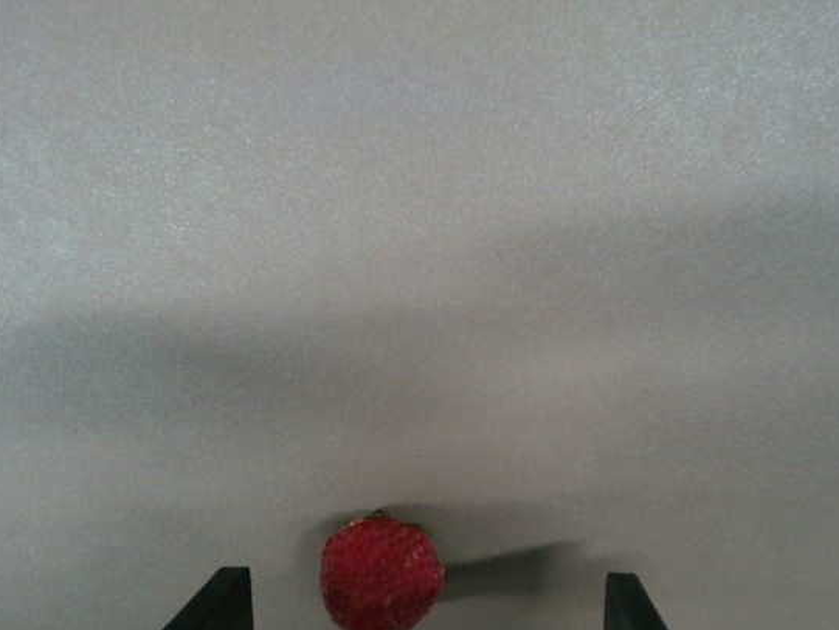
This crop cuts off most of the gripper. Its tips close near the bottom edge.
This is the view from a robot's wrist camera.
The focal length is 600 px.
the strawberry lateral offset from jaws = Left by 11 millimeters.
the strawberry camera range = 148 millimeters.
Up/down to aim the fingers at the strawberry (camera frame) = Up.
